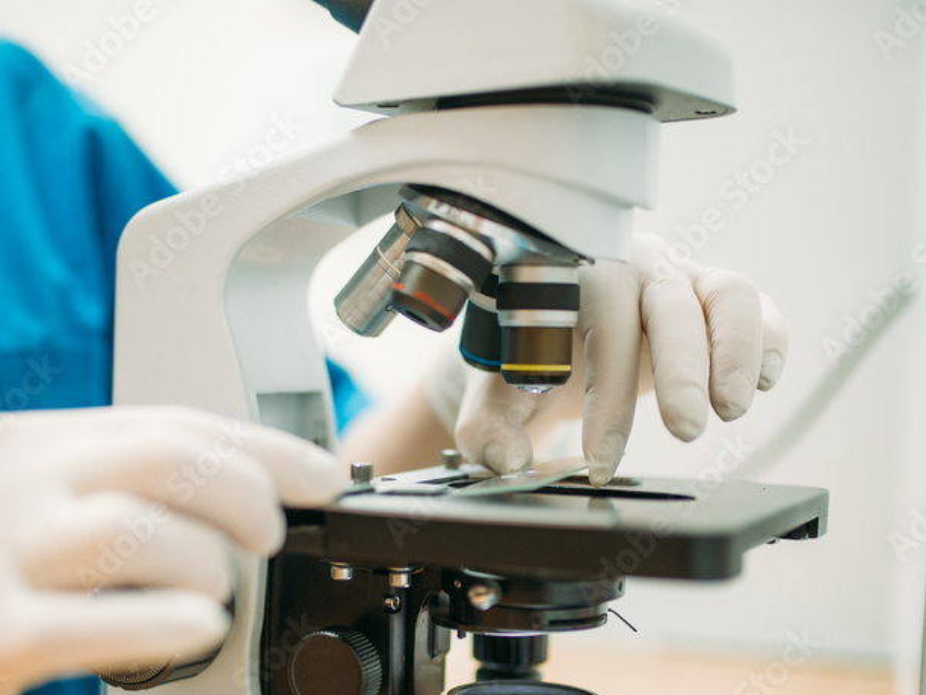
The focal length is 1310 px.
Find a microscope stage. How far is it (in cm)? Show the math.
Position in the image: (556, 526)
Opposite edges: (289, 526), (824, 522)
Size in pixels = sqrt((824 - 289)^2 + (526 - 522)^2) = 535 px
Physical size: about 14.6 cm
Depth = focal length * physical size / size in pixels = 1310 * 14.6 / 535 = 35.7 cm
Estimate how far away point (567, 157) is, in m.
0.354
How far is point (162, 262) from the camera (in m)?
0.426
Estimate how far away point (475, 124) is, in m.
0.366
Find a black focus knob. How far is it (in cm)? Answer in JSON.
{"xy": [336, 673], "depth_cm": 40.1}
